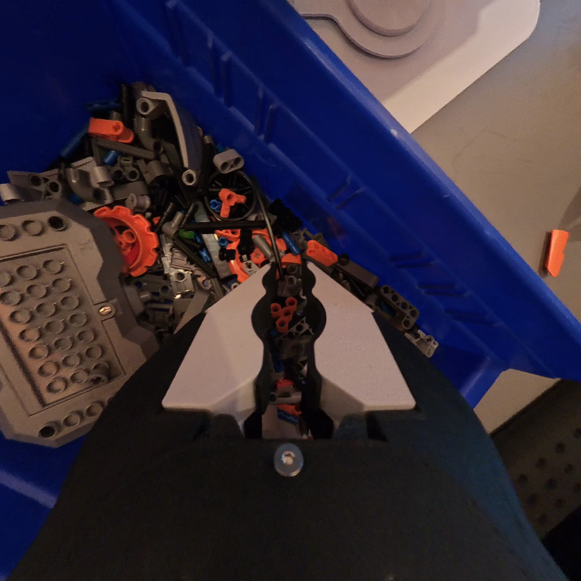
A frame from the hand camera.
(1) Is point 185,243 less than 6 centimetres out from the lens?
A) No
B) Yes
Solution: A
(2) closer to camera: point 9,362 or point 119,94?
A) point 119,94
B) point 9,362
Solution: B
(3) Is it the case that point 57,430 is closer to the camera than point 64,183?
A) Yes
B) No
Solution: A
(4) Depth to point 66,251, please.
A) 10.4 centimetres
B) 5.1 centimetres
Solution: A
